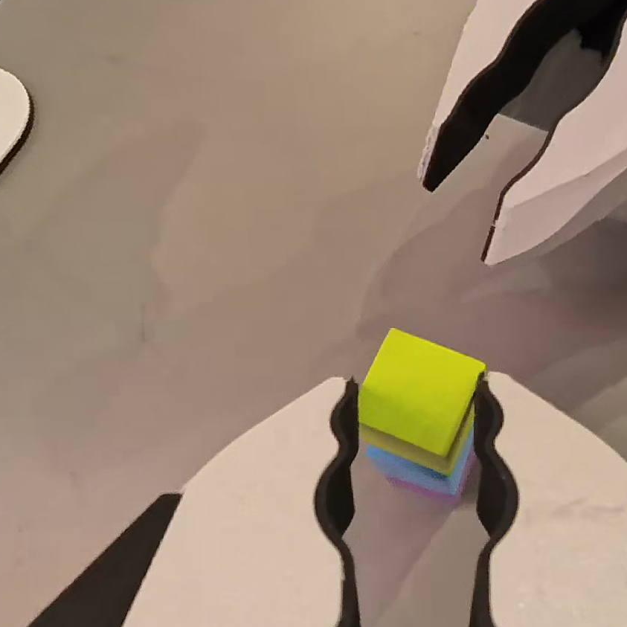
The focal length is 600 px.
lens-to-spot at (334,439) distance ... 103 mm
the spot at (367,297) distance from viewpoint ... 240 mm
the yellow-green cube near (417,392) distance from lens ... 137 mm
